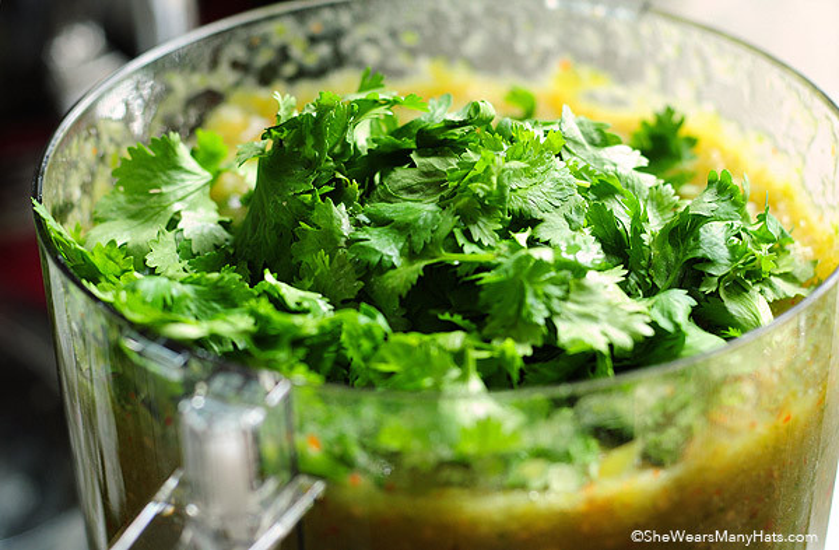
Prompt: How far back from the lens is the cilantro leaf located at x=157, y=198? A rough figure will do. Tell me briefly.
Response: Its depth is about 0.39 meters.

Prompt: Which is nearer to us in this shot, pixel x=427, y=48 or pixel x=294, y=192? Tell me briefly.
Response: The nearer one is pixel x=294, y=192.

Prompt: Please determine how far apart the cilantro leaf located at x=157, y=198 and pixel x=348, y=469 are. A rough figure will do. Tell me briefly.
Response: Looks like 0.10 meters.

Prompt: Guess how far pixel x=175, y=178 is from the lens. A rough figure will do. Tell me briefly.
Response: Roughly 0.39 meters.

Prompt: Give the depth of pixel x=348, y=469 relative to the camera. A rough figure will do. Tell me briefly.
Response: About 0.31 meters.

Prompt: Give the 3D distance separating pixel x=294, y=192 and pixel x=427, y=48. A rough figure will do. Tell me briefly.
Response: 0.14 meters or so.

